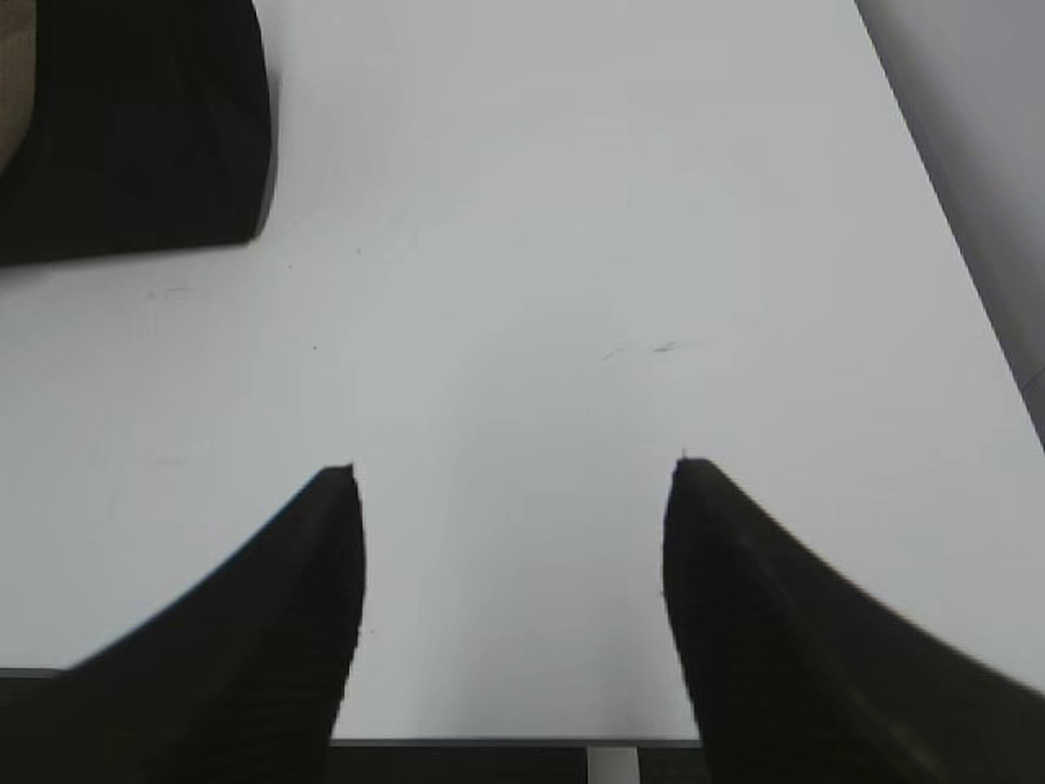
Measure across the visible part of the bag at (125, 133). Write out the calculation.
Real size: about 12.7 cm
Edge pixels: (26, 133), (275, 133)
Size in pixels = 275 - 26 = 249 px
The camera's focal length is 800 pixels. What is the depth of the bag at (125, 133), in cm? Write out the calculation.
Distance from the camera = focal length * real size / size in pixels = 800 * 12.7 / 249 = 40.8 cm
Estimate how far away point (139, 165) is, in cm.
38.4
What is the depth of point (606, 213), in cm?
45.1
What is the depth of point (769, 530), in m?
0.097
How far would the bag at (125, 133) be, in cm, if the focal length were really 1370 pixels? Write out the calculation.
Distance from the camera = focal length * real size / size in pixels = 1370 * 12.7 / 249 = 69.9 cm
